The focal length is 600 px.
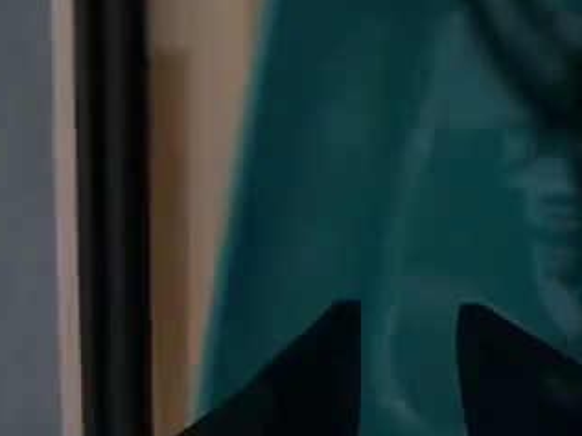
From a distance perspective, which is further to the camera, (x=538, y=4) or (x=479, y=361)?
(x=538, y=4)

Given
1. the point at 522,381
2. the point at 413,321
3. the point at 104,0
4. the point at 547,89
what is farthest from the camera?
the point at 104,0

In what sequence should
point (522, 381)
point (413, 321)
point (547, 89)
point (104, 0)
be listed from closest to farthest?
point (522, 381), point (547, 89), point (413, 321), point (104, 0)

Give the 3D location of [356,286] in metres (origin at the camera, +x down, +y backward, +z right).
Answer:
(0.024, -0.209, 0.023)

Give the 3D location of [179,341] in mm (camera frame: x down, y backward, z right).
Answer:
(51, -254, -45)

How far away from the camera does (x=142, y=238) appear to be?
24.9 cm

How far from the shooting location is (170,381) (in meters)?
0.257

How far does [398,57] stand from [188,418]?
0.170m

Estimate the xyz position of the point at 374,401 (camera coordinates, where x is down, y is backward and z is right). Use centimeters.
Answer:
(6.8, -21.7, 3.1)

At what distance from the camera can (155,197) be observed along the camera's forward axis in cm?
25.0

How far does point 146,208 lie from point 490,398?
0.623ft

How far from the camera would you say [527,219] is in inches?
7.74

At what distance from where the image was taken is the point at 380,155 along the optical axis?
0.678 ft

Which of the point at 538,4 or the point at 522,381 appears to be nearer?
the point at 522,381

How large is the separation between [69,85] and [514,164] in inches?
6.60

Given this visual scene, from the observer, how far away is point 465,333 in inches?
3.76

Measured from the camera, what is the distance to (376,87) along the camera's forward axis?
205mm

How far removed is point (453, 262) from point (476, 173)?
3.2 centimetres

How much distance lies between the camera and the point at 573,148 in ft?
0.610

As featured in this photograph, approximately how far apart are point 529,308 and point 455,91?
0.081 meters

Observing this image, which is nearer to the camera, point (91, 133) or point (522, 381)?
point (522, 381)

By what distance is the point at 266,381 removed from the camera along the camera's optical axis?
0.241ft

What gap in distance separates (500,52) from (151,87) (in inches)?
5.30
